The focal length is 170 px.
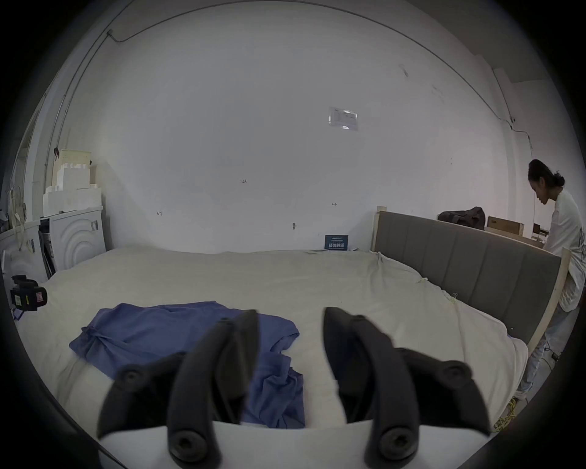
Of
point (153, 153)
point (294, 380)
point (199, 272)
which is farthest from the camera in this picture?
point (153, 153)

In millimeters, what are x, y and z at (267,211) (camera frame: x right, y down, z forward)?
(-166, -156, 1117)

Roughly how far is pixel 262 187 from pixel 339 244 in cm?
67.0

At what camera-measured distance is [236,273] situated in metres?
0.76

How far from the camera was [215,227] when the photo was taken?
3.570 feet

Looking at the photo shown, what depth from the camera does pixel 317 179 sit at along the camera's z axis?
111.8 cm

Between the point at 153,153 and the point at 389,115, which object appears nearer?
the point at 153,153

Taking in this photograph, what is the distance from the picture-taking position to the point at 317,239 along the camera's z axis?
47.32 inches

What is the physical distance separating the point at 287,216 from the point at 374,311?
31.74 inches

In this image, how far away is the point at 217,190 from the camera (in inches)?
41.03

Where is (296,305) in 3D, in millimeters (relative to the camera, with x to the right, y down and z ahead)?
(10, 235, 548)

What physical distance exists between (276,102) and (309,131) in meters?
0.32

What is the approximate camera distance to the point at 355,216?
1.21 m

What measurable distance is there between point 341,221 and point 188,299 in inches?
40.97

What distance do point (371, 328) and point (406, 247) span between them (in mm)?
935

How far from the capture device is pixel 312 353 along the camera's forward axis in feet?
1.16

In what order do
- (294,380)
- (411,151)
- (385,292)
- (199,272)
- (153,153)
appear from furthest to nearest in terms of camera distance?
1. (411,151)
2. (153,153)
3. (199,272)
4. (385,292)
5. (294,380)

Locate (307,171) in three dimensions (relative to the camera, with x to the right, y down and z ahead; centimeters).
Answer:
(9.4, -42.0, 109.8)

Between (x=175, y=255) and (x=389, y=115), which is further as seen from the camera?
(x=389, y=115)

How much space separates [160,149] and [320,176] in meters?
1.19

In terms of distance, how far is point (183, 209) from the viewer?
1.03 metres

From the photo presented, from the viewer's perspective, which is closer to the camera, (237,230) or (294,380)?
(294,380)

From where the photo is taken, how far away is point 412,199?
124.6 centimetres
